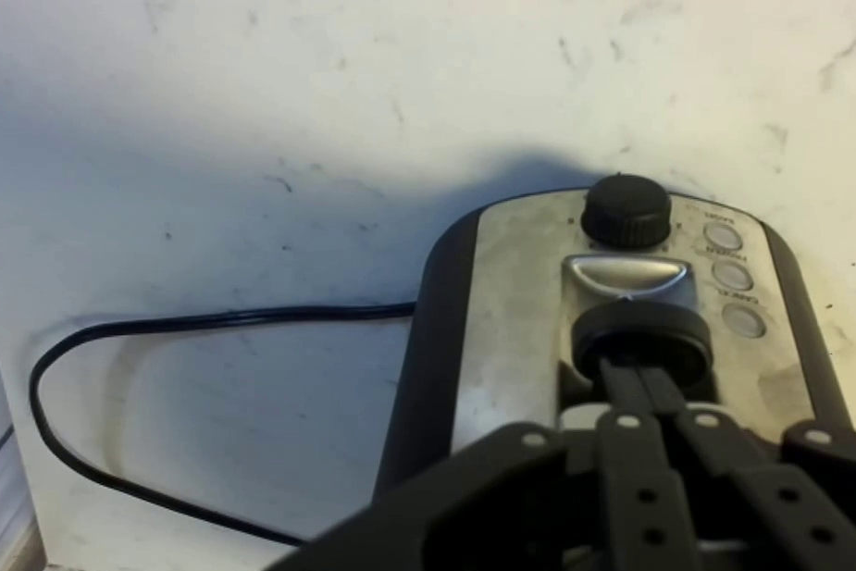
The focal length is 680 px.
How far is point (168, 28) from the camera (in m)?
0.23
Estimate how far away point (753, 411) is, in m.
0.17
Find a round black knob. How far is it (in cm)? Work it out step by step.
Pixel: (627, 202)
Edge pixels: (584, 211), (669, 211)
Apparent span = 669 − 584 = 85 px
Physical span ≈ 2.7 cm
Distance from the camera = focal length × physical span / apparent span = 680 × 2.7 / 85 = 21.6 cm
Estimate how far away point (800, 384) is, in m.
0.19
